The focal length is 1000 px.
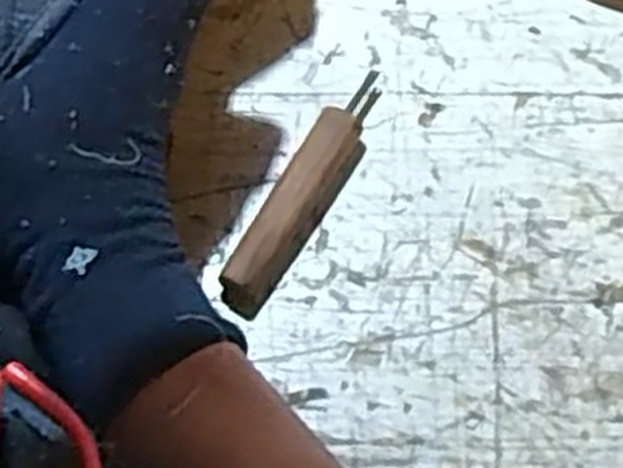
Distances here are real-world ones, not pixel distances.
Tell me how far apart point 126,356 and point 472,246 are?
0.824ft

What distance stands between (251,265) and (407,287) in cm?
9.8

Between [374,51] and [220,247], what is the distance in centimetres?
18.8

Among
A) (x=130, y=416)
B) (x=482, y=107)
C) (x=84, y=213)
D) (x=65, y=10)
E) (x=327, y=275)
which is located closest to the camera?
(x=130, y=416)

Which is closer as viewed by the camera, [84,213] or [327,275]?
[84,213]

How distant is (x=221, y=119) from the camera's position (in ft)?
2.225

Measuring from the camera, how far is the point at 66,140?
510mm

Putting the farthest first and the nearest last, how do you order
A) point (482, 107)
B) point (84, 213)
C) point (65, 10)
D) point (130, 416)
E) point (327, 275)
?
point (482, 107) → point (327, 275) → point (65, 10) → point (84, 213) → point (130, 416)

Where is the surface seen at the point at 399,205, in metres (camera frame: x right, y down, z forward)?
(0.057, -0.019, 0.650)

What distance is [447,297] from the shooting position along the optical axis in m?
0.618

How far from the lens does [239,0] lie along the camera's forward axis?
2.397ft

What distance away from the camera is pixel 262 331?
604mm

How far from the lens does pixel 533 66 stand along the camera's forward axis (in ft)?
2.314

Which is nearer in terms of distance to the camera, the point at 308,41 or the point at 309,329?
the point at 309,329

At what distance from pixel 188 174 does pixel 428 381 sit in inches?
8.04

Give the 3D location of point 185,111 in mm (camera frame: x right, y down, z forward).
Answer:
(-86, -84, 678)

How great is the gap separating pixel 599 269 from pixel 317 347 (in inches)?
7.30

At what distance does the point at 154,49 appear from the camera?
1.793 ft

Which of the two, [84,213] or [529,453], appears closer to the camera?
[84,213]

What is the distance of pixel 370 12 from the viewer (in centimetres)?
72.2

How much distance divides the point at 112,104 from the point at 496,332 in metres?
0.265

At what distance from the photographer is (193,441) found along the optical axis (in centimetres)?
44.2

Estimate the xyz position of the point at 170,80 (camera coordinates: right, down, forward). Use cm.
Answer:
(-7.8, -8.5, 54.9)
